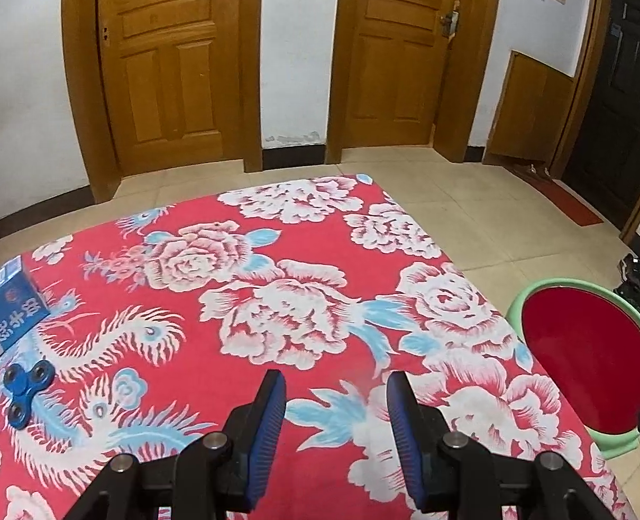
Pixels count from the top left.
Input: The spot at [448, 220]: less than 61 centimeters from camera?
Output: no
